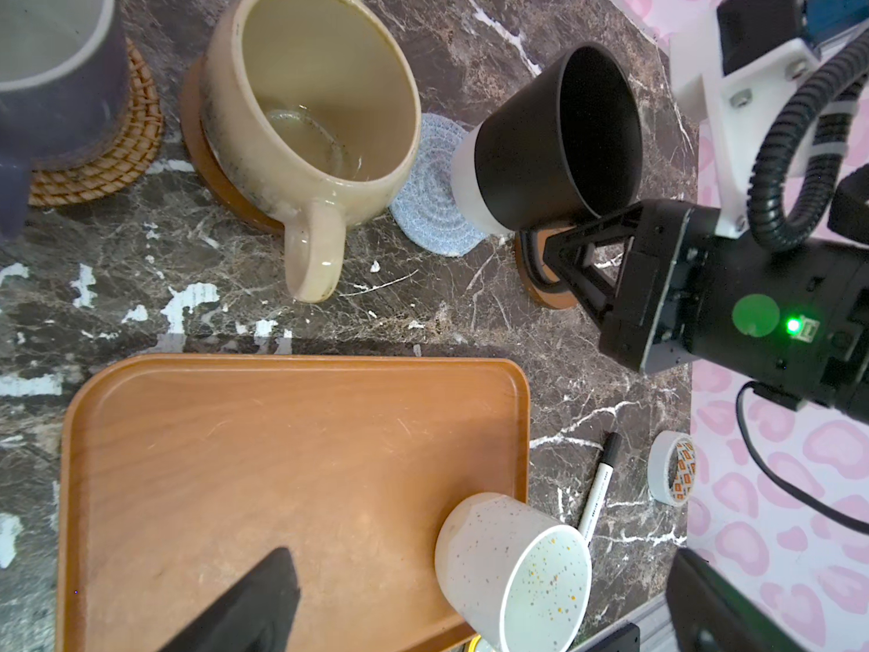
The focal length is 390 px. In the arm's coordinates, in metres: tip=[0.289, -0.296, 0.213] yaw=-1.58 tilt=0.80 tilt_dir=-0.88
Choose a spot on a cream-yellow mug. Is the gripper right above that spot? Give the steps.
Cream-yellow mug: pixel (308, 80)
Going straight down, the gripper lands at: (280, 439)
Error right in the picture ≈ 0.004 m
Error up in the picture ≈ 0.196 m
Picture right, in the arm's axes = (cos(yaw), sin(yaw)) = (cos(-1.58), sin(-1.58)) = (-0.009, -1.000)
Picture up, in the arm's axes = (-sin(yaw), cos(yaw)) = (1.000, -0.009)
Move = error right × picture right + error up × picture up = 0.004 × (-0.009, -1.000) + 0.196 × (1.000, -0.009) = (0.196, -0.006) m
Target = tip + move = (0.289, -0.296) + (0.196, -0.006) = (0.485, -0.302) m
Distance to move = √(0.196² + (-0.006)²) = 0.196 m
Lined up (within 0.02 m)? 0.196 ≥ 0.02, so no
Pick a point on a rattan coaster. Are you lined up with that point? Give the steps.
Rattan coaster: pixel (61, 187)
Going straight down, the gripper lands at: (280, 439)
Error right in the picture ≈ -0.099 m
Error up in the picture ≈ 0.127 m
Picture right, in the arm's axes = (cos(yaw), sin(yaw)) = (cos(-1.58), sin(-1.58)) = (-0.009, -1.000)
Picture up, in the arm's axes = (-sin(yaw), cos(yaw)) = (1.000, -0.009)
Move = error right × picture right + error up × picture up = -0.099 × (-0.009, -1.000) + 0.127 × (1.000, -0.009) = (0.128, 0.098) m
Target = tip + move = (0.289, -0.296) + (0.128, 0.098) = (0.417, -0.198) m
Distance to move = √(0.128² + 0.098²) = 0.161 m
Lined up (within 0.02 m)? 0.161 ≥ 0.02, so no
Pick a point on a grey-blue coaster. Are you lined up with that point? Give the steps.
Grey-blue coaster: pixel (424, 211)
Going straight down, the gripper lands at: (280, 439)
Error right in the picture ≈ 0.100 m
Error up in the picture ≈ 0.155 m
Picture right, in the arm's axes = (cos(yaw), sin(yaw)) = (cos(-1.58), sin(-1.58)) = (-0.009, -1.000)
Picture up, in the arm's axes = (-sin(yaw), cos(yaw)) = (1.000, -0.009)
Move = error right × picture right + error up × picture up = 0.100 × (-0.009, -1.000) + 0.155 × (1.000, -0.009) = (0.154, -0.101) m
Target = tip + move = (0.289, -0.296) + (0.154, -0.101) = (0.443, -0.397) m
Distance to move = √(0.154² + (-0.101)²) = 0.184 m
Lined up (within 0.02 m)? 0.184 ≥ 0.02, so no
